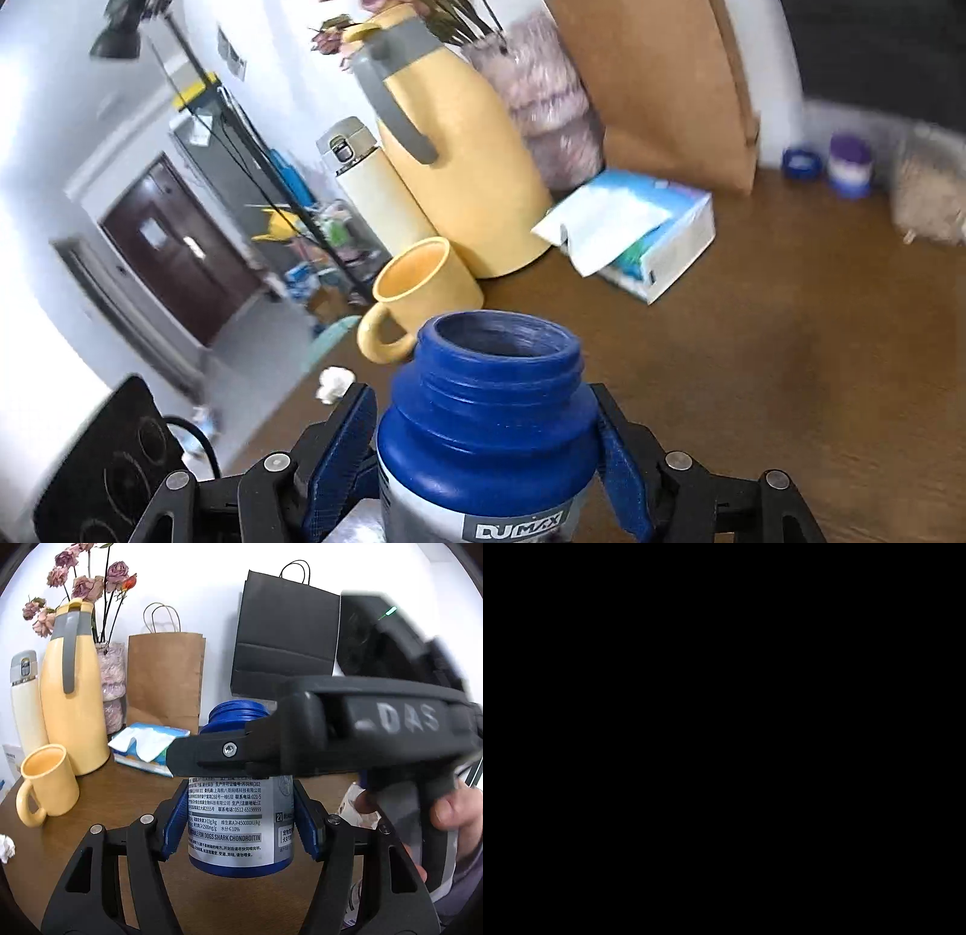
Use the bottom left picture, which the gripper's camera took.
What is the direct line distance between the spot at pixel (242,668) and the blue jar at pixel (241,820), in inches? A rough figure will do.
Straight-line distance, the spot at pixel (242,668) to the blue jar at pixel (241,820): 14 inches.
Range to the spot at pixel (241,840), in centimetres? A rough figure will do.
Seen from the camera, the spot at pixel (241,840) lies at a depth of 7 centimetres.
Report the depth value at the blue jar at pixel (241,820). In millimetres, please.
Seen from the camera, the blue jar at pixel (241,820) lies at a depth of 75 millimetres.
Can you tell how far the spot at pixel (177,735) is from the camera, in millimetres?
In this image, the depth of the spot at pixel (177,735) is roughly 334 millimetres.
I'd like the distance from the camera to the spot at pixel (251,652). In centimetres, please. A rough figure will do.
Along the camera's viewing axis, the spot at pixel (251,652) is 38 centimetres out.
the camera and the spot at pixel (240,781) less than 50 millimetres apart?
no
